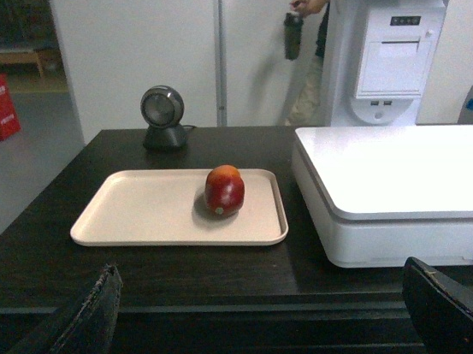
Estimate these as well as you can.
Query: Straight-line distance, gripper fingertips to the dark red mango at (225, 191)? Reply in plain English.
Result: Close to 39.7cm.
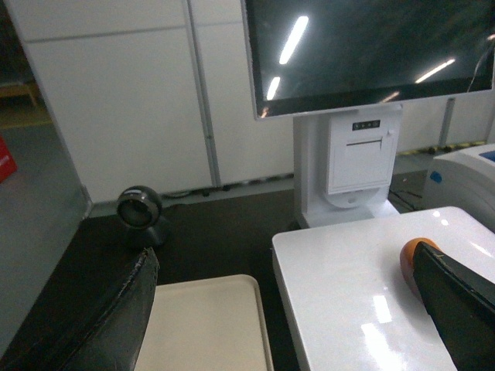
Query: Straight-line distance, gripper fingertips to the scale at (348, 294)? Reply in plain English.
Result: Close to 36.7cm.
